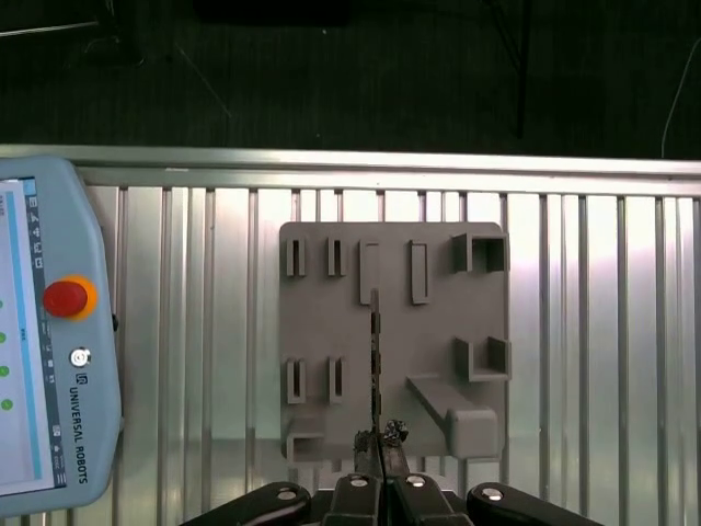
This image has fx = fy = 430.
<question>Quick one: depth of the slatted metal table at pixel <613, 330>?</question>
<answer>Maybe 41.8 cm.</answer>
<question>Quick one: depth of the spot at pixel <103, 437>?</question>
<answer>Maybe 35.3 cm.</answer>
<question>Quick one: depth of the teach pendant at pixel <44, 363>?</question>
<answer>Maybe 35.6 cm.</answer>
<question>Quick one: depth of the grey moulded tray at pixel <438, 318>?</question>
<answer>Maybe 40.3 cm.</answer>
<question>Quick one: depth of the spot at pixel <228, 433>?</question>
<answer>Maybe 39.4 cm.</answer>
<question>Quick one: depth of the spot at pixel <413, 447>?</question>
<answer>Maybe 40.1 cm.</answer>
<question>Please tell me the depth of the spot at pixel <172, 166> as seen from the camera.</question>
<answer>Depth: 40.1 cm.</answer>
